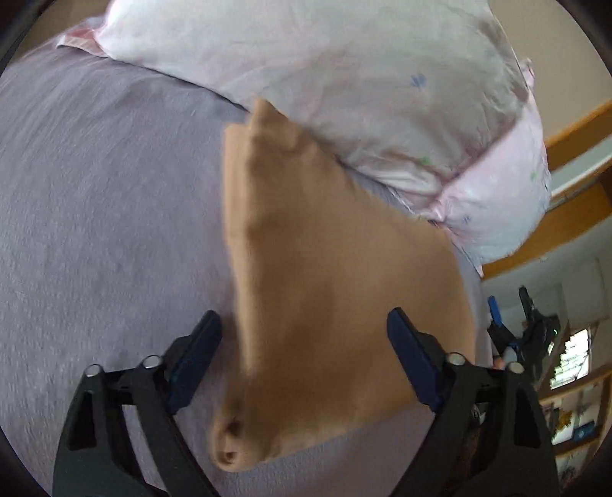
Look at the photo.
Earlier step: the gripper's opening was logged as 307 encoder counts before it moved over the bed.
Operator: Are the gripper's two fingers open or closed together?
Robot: The gripper's fingers are open, with a wide gap between them.
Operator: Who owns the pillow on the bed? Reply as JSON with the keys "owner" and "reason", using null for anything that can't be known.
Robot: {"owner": null, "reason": "The photo can't show who owns the pillow."}
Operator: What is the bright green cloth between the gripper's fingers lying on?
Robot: The cloth there is tan rather than bright green, and it is lying on a greyish-purple sheet.
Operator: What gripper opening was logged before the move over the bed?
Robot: The logged gripper opening was 307 encoder counts.
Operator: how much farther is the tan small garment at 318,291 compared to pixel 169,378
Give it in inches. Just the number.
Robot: 4.0
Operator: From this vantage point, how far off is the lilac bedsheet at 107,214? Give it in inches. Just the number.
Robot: 3.9
